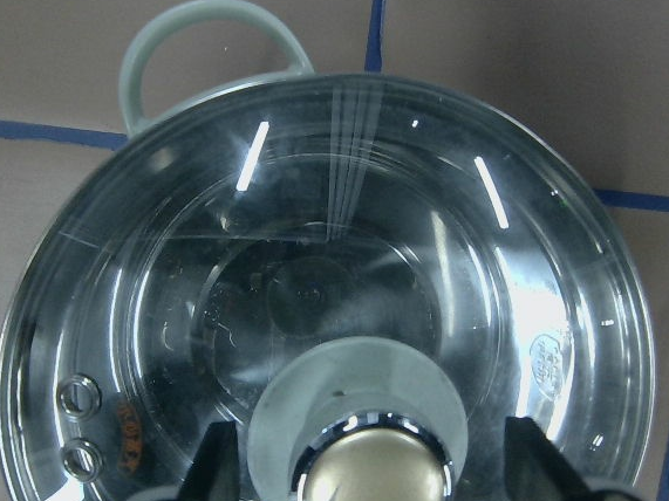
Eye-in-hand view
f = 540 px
From the lens, pixel (63, 184) is about 30 cm away.
A string stretched from pixel (63, 184) to pixel (120, 248) would measure 13 cm.
The distance between the lens and pixel (13, 395) is 18 cm.
The estimated depth of pixel (354, 314) from the camera is 29 cm.
Depth-wise, of pixel (120, 248) and pixel (191, 47), the nearer is pixel (120, 248).
Between pixel (491, 402) and pixel (622, 313), the one closer to the camera is pixel (622, 313).
The distance from pixel (622, 313) to pixel (491, 402) is 8 cm.
